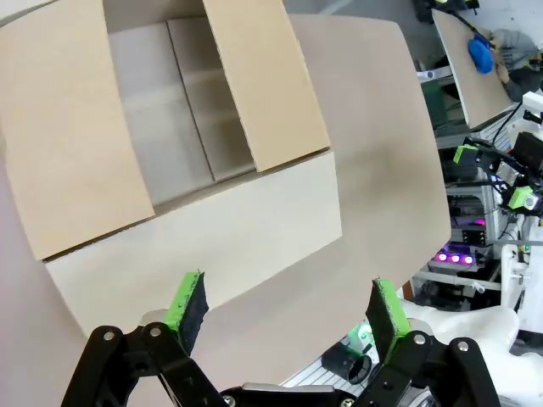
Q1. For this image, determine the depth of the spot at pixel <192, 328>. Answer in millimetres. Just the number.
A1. 113

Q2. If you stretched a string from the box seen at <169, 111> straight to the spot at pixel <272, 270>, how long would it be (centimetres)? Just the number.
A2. 24.1

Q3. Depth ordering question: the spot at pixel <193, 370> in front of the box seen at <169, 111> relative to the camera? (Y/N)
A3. Y

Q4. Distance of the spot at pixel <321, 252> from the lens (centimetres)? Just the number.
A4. 50.0

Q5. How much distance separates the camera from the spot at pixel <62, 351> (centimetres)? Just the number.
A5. 29.9

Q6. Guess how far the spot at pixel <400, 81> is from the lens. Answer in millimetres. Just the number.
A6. 622

